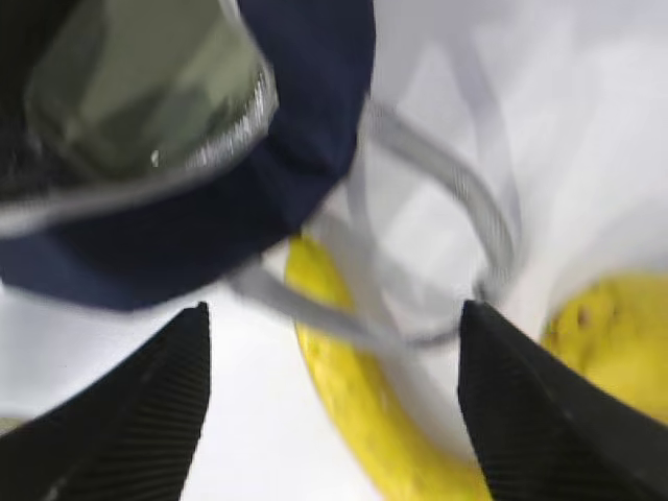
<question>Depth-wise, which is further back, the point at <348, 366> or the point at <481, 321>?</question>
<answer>the point at <348, 366></answer>
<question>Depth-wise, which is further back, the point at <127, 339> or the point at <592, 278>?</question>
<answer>the point at <127, 339></answer>
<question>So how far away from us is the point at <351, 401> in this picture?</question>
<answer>268mm</answer>
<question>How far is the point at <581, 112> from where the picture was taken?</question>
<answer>251mm</answer>
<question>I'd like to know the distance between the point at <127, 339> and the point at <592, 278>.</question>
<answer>272mm</answer>
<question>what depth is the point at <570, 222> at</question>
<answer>252mm</answer>
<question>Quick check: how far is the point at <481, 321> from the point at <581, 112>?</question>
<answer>187mm</answer>
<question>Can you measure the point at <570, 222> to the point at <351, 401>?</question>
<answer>142mm</answer>
